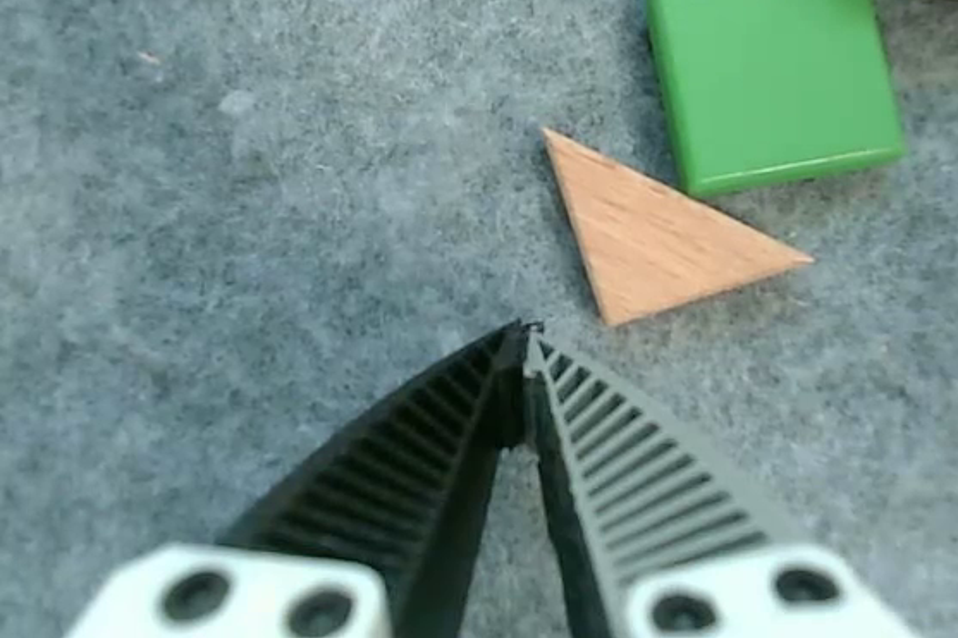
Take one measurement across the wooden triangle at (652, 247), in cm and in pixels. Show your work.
Physical size ~ 2.4 cm
Endpoints: (614, 325), (679, 192)
Size in the image = sqrt((679 - 614)**2 + (325 - 192)**2) = 148 px
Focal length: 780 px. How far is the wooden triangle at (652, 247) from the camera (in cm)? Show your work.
Distance from the camera = focal length * physical size / size in the image = 780 * 2.4 / 148 = 12.6 cm
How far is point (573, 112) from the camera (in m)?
0.136
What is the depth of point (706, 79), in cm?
12.7
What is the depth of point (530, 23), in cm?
13.8
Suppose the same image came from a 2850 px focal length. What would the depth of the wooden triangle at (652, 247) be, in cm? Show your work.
Distance from the camera = focal length * physical size / size in the image = 2850 * 2.4 / 148 = 46.2 cm
